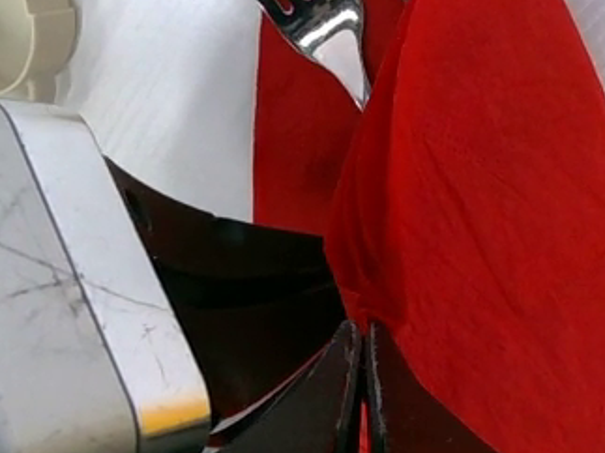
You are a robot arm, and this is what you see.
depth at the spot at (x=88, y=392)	8 cm
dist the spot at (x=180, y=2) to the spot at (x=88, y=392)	17 cm
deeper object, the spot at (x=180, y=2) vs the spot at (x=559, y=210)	the spot at (x=180, y=2)
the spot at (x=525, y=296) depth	20 cm
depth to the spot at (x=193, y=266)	14 cm
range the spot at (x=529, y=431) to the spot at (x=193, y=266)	12 cm
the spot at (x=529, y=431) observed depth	20 cm
